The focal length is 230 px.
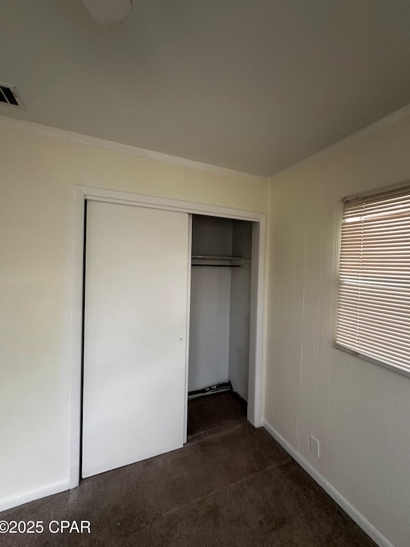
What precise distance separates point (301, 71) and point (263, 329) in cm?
201

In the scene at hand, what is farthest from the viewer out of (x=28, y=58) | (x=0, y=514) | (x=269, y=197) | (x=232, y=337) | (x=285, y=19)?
(x=232, y=337)

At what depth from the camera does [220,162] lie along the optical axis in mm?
2009

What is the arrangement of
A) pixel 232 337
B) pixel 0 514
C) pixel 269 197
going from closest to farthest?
pixel 0 514 → pixel 269 197 → pixel 232 337

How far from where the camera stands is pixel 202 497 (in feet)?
5.41

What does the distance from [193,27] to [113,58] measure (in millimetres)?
390

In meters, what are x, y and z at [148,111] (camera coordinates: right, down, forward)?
(-0.34, -0.97, 1.38)

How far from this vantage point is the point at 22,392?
62.1 inches

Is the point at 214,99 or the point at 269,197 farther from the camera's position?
the point at 269,197

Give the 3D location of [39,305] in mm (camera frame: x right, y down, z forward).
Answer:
(-1118, 217, 1598)

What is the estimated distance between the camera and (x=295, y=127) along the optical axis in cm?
148

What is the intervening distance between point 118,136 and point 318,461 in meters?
2.81

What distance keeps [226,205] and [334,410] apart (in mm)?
1822

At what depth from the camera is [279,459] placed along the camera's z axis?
1.98 m

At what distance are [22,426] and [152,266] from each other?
138 centimetres

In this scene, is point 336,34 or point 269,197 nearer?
point 336,34

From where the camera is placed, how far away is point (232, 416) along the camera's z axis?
2.57 m

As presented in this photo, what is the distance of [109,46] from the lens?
0.96 meters

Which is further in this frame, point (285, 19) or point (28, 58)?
point (28, 58)

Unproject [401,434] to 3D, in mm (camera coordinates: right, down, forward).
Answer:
(1075, 878, 1277)

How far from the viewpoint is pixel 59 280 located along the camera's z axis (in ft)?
5.38

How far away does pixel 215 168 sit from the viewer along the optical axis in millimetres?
2082

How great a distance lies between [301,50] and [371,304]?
4.47 ft
